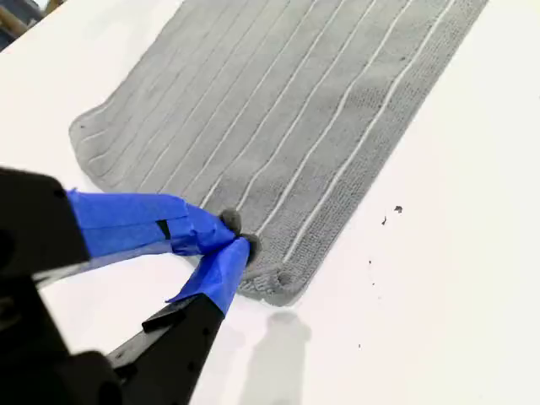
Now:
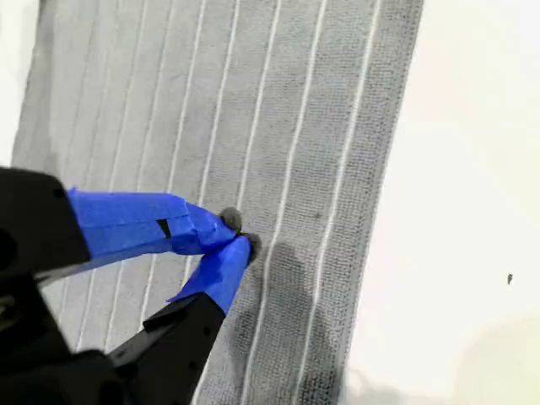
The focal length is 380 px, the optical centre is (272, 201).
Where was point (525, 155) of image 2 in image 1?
out of view
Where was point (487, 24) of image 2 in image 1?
out of view
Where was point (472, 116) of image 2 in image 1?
out of view
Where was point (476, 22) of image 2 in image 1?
out of view
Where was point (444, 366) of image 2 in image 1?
[471, 154]
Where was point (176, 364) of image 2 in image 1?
on the gripper
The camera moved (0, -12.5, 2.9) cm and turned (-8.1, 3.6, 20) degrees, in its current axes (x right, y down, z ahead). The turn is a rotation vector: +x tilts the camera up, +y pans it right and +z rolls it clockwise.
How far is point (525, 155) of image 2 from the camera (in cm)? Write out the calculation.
Match in image 1: out of view, so can't triangulate
Depth ≈ 12.4 cm
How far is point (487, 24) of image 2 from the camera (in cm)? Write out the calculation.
Match in image 1: out of view, so can't triangulate
Depth ≈ 13.3 cm
